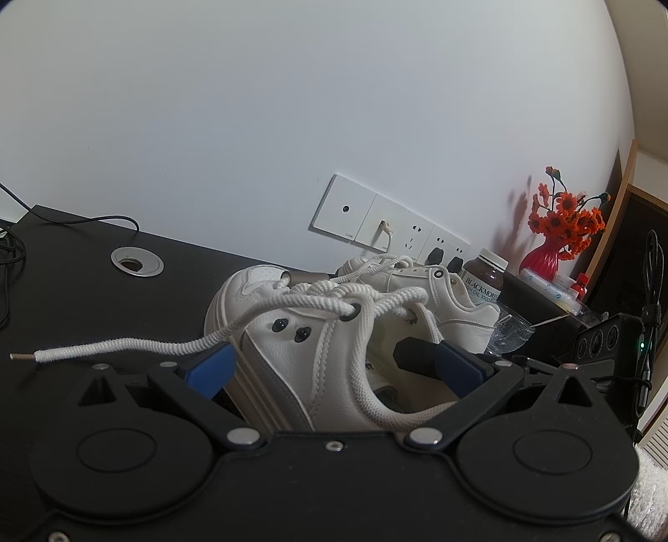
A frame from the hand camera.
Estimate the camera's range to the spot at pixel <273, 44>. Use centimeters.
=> 31.9 cm
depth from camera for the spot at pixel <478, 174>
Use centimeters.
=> 61.5 cm
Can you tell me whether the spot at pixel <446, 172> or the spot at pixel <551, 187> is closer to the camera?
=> the spot at pixel <446, 172>
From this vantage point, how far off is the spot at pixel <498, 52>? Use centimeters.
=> 48.1 cm
